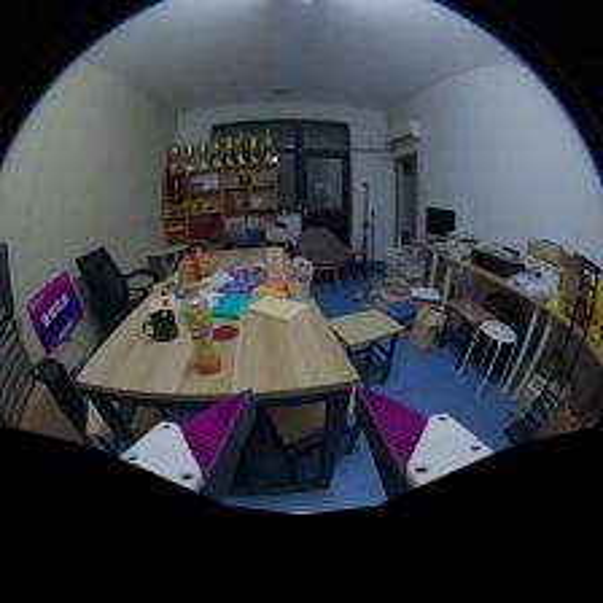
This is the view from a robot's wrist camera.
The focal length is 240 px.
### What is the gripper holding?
Nothing, it's empty

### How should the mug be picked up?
By the handle, kept upright

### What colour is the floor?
The floor is blue.

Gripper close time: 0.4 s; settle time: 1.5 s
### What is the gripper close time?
The gripper close time is 0.4 s.

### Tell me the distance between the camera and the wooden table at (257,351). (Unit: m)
0.64 m

